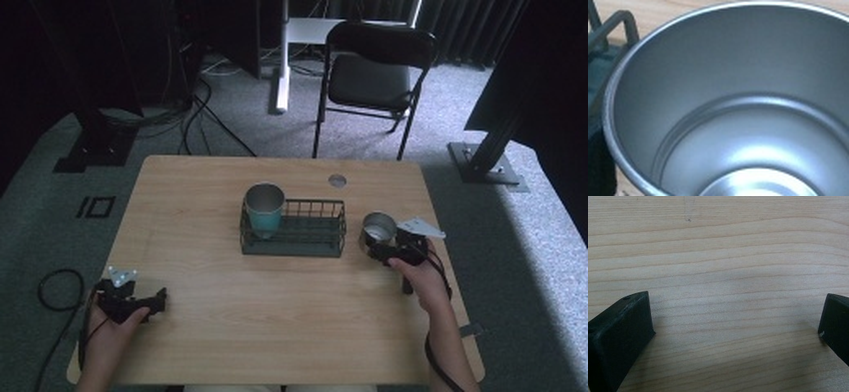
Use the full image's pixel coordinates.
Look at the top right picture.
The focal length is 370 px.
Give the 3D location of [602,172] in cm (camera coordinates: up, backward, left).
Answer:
(-1.7, -8.4, 2.6)

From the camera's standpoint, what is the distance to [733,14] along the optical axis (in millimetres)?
112

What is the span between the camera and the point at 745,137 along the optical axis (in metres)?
0.141

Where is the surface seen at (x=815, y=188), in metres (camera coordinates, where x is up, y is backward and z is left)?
(-0.034, -0.135, -0.036)

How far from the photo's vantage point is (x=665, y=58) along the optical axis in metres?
0.109

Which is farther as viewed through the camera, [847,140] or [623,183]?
[623,183]

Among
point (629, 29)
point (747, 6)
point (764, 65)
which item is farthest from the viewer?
point (629, 29)

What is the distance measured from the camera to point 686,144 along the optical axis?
13.1cm

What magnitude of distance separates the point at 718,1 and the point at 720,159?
172 mm

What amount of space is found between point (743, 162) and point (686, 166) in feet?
0.083

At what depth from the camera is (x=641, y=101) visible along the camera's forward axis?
104mm

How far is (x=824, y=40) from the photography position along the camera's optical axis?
0.122 m

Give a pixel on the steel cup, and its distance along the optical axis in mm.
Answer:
[763,161], 144 mm

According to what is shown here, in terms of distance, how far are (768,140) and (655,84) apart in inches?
2.07

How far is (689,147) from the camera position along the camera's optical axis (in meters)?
0.133

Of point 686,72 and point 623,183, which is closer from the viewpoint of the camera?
point 686,72

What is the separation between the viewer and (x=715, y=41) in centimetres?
11.7

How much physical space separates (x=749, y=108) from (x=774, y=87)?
0.040 feet
